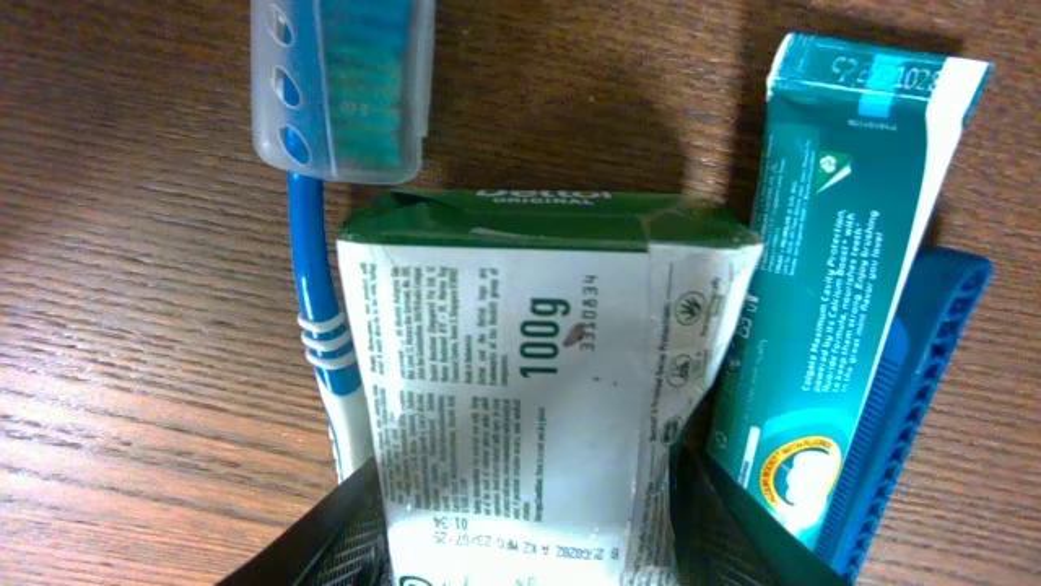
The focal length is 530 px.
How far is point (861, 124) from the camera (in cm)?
7.6
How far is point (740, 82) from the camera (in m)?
0.086
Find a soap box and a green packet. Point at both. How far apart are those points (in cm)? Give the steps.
Soap box: at (544, 301), depth ≈ 6.4 cm
Green packet: at (869, 104), depth ≈ 7.6 cm
Offset across the image ≈ 5.6 cm
Depth offset = 7.6 − 6.4 = 1.2 cm
Straight-line distance = √(offset across the image² + depth offset²) = √(5.6² + 1.2²) = 5.7 cm
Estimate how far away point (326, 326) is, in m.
0.088
